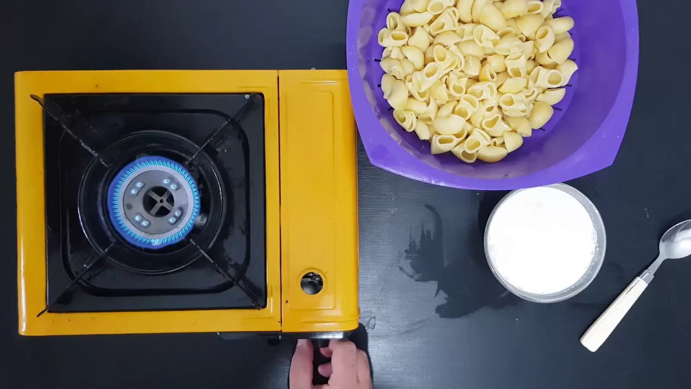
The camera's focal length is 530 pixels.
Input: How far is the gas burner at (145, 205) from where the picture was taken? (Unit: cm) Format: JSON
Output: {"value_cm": 53.4}
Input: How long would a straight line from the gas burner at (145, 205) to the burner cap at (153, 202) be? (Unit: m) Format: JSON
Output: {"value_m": 0.010}
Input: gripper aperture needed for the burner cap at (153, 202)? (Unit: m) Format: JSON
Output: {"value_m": 0.091}
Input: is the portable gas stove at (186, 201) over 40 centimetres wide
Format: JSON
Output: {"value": false}
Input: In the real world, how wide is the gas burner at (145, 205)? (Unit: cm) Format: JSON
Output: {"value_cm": 14.9}
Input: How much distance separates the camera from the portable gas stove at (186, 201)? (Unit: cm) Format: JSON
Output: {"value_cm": 52.9}
